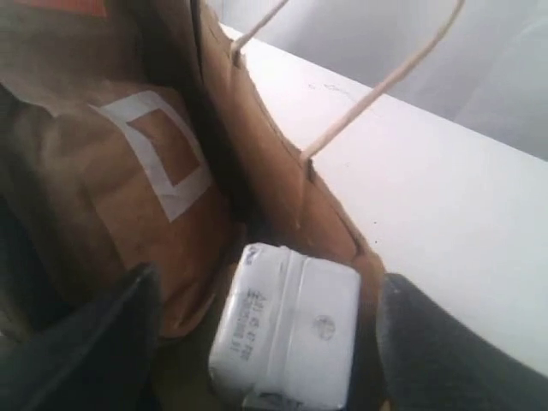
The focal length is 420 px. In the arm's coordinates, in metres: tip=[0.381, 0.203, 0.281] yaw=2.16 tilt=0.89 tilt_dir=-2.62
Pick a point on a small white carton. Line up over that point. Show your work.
Small white carton: at (287, 329)
Where the gripper would land: (263, 317)
Error right in the picture ≈ 0.008 m
Error up in the picture ≈ -0.003 m
Picture right, in the arm's axes = (cos(yaw), sin(yaw)) = (cos(2.16), sin(2.16)) = (-0.556, 0.831)
Picture up, in the arm's axes = (-sin(yaw), cos(yaw)) = (-0.831, -0.556)
Move = error right × picture right + error up × picture up = 0.008 × (-0.556, 0.831) + (-0.003) × (-0.831, -0.556) = (-0.002, 0.008) m
Target = tip + move = (0.381, 0.203) + (-0.002, 0.008) = (0.379, 0.211) m
Length of the move = √((-0.002)² + 0.008²) = 0.008 m
Lined up to begin with (within 0.02 m)? 0.008 < 0.02, so yes
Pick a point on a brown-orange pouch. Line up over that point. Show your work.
Brown-orange pouch: at (112, 189)
Where the gripper would land: (263, 317)
Error right in the picture ≈ -0.065 m
Error up in the picture ≈ 0.059 m
Picture right, in the arm's axes = (cos(yaw), sin(yaw)) = (cos(2.16), sin(2.16)) = (-0.556, 0.831)
Picture up, in the arm's axes = (-sin(yaw), cos(yaw)) = (-0.831, -0.556)
Move = error right × picture right + error up × picture up = -0.065 × (-0.556, 0.831) + 0.059 × (-0.831, -0.556) = (-0.013, -0.087) m
Target = tip + move = (0.381, 0.203) + (-0.013, -0.087) = (0.368, 0.116) m
Length of the move = √((-0.013)² + (-0.087)²) = 0.088 m
Lined up to begin with (within 0.02 m)? 0.088 ≥ 0.02, so no
